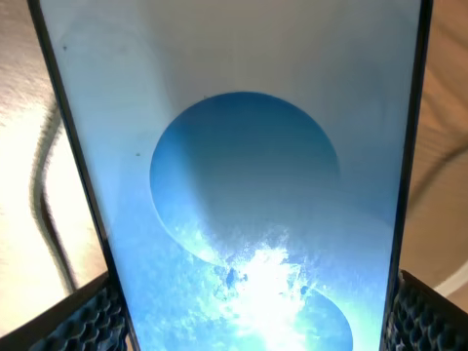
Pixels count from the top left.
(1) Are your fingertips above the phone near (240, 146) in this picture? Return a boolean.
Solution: false
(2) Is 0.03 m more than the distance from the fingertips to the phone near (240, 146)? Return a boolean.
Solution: false
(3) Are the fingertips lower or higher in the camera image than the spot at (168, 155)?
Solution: lower
